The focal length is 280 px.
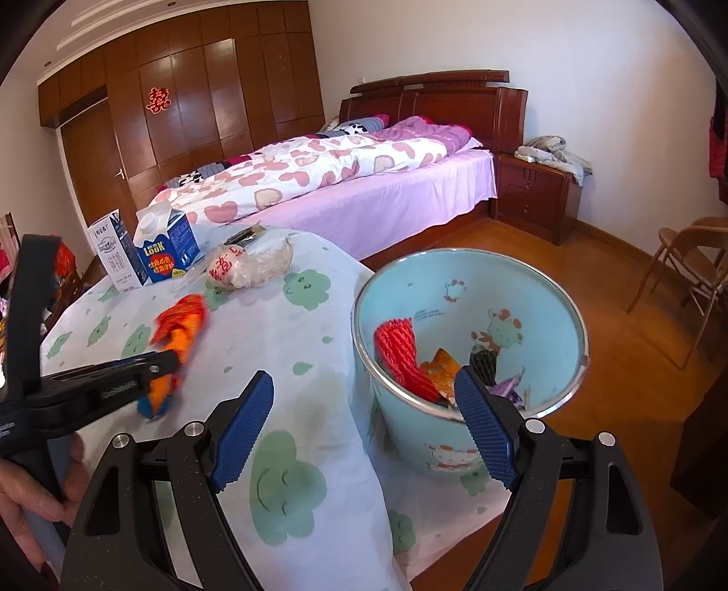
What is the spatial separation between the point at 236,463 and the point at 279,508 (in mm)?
72

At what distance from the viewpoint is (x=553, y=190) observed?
1.25m

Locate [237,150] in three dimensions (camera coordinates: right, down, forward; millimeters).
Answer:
(-1474, -1782, 2817)

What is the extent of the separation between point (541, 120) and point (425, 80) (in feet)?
3.27

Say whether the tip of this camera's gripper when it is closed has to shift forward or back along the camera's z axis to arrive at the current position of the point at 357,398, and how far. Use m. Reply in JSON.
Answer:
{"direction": "forward", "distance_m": 0.055}

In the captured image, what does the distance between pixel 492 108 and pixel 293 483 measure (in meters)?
2.08

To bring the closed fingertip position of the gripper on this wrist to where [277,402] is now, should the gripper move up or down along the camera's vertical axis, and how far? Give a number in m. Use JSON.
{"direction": "down", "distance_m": 0.030}

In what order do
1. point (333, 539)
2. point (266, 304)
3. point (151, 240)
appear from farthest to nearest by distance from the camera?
point (151, 240) → point (266, 304) → point (333, 539)

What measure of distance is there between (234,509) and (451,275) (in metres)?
0.32

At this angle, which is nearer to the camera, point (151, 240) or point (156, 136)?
point (151, 240)

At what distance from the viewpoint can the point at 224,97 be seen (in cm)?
236.6

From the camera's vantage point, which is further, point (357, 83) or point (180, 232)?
point (357, 83)

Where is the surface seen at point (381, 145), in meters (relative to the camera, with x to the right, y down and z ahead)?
(0.100, -0.720, 1.183)

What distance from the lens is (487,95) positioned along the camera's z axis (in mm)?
1390

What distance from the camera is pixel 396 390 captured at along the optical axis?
0.18 meters

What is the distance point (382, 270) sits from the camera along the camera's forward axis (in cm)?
29.3

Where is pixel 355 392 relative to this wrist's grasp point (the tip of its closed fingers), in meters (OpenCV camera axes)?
(-0.004, 0.027, 0.054)

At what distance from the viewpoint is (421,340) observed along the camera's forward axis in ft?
1.23

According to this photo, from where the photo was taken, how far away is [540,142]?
1319 millimetres

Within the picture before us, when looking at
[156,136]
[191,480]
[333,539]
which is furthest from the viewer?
[156,136]

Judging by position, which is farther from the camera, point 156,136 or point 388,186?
point 156,136

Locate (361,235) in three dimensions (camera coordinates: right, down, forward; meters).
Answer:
(0.007, -0.268, 1.172)

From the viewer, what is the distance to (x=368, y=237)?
119.7 cm

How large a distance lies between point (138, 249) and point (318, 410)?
36.8cm

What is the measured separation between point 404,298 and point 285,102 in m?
3.67

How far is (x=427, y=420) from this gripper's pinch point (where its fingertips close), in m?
0.08

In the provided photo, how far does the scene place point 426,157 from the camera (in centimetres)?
125.6
